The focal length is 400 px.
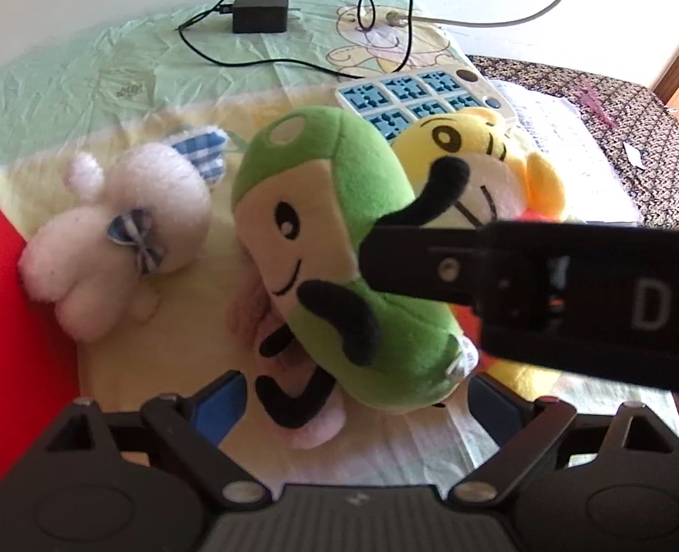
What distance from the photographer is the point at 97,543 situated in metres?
0.04

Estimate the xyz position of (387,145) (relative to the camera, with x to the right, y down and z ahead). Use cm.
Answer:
(1.8, -5.1, 14.7)

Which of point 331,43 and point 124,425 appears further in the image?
point 331,43

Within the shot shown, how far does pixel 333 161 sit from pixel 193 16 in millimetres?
460

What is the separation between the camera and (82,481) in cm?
5.1

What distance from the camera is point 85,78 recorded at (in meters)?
0.34

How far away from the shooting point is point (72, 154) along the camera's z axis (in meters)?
0.29

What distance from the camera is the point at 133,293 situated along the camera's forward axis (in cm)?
20.8

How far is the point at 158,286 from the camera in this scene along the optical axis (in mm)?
239

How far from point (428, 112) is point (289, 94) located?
0.439ft

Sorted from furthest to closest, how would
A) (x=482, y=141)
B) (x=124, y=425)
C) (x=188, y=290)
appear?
1. (x=188, y=290)
2. (x=482, y=141)
3. (x=124, y=425)

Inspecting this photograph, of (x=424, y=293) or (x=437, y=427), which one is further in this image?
(x=437, y=427)

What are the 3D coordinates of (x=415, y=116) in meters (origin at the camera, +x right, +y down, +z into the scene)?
(0.060, -0.128, 0.294)

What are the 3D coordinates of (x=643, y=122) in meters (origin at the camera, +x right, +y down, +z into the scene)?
(0.722, -0.376, 0.681)

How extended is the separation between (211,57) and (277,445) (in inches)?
15.14

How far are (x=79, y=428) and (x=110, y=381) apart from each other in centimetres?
15.5

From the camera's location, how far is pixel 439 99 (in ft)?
1.02

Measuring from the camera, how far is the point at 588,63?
2.368 feet

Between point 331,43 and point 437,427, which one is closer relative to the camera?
point 437,427

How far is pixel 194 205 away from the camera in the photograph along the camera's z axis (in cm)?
21.0

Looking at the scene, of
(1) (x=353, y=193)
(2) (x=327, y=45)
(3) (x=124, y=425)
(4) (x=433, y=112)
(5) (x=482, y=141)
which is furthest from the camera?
(2) (x=327, y=45)

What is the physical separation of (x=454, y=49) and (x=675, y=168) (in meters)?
0.64

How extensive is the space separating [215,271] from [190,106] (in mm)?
182
